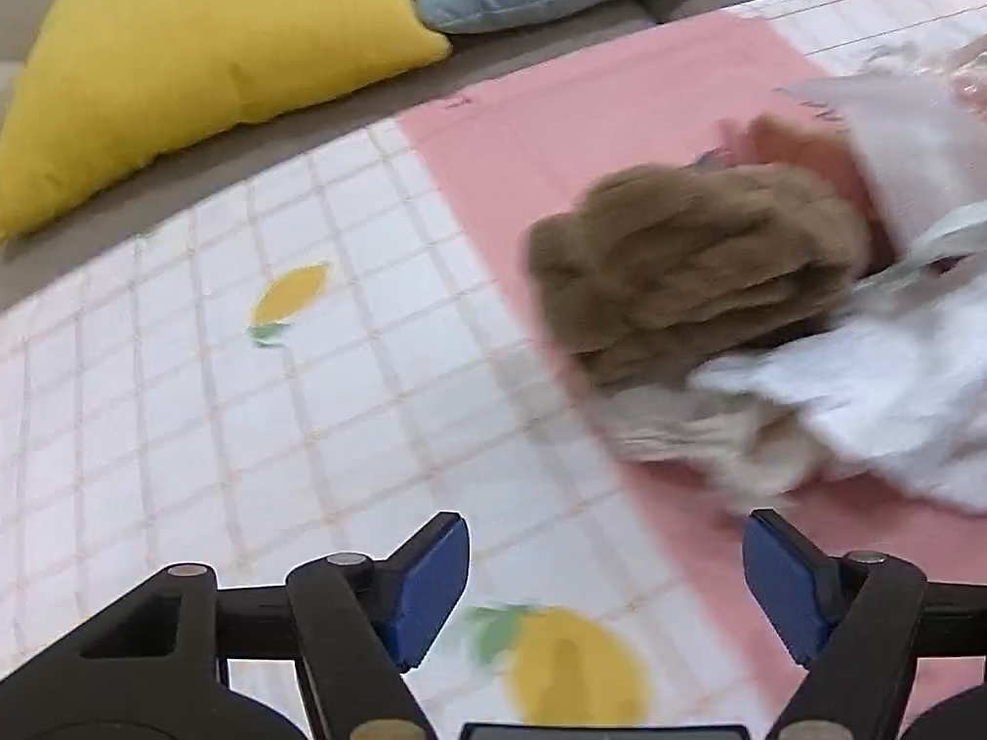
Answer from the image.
End to end, the brown plush at (669, 267) spans about 122 mm.
In terms of distance to the camera, between the pink cloth at (512, 148) and the brown plush at (669, 267) the larger belongs to the pink cloth.
